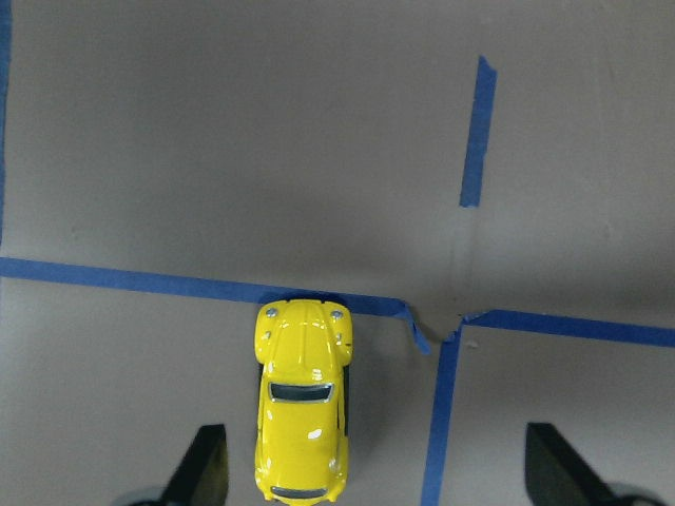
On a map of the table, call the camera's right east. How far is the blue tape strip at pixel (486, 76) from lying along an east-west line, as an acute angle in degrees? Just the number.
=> 84
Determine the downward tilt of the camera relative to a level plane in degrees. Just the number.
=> 84
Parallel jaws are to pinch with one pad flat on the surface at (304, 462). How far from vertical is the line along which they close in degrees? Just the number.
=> 3
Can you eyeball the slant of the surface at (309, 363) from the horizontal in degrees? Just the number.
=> 21
